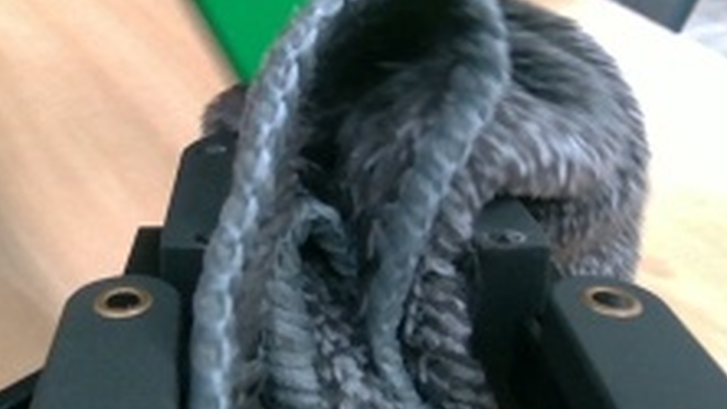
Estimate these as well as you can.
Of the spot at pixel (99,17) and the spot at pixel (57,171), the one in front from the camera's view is the spot at pixel (57,171).
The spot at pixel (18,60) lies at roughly 11.3 inches from the camera.
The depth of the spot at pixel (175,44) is 13.1 inches.
